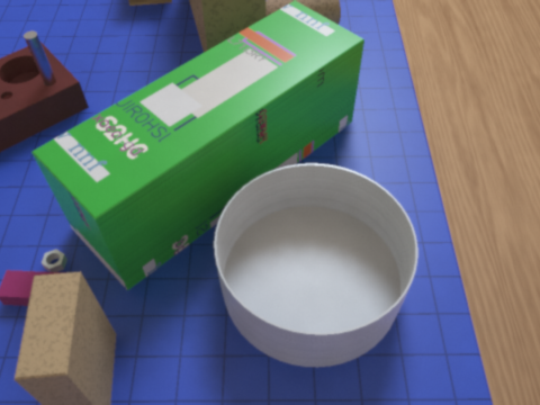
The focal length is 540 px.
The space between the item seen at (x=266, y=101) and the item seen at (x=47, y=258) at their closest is 15mm.
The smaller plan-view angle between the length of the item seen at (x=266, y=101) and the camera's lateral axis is 44 degrees.
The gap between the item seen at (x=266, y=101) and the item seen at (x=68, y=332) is 29mm.
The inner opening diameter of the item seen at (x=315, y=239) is 112mm.
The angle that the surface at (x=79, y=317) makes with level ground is 89 degrees.
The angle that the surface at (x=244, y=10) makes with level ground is 90 degrees.
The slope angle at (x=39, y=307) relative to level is 0 degrees.
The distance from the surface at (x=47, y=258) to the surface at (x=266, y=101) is 173mm.
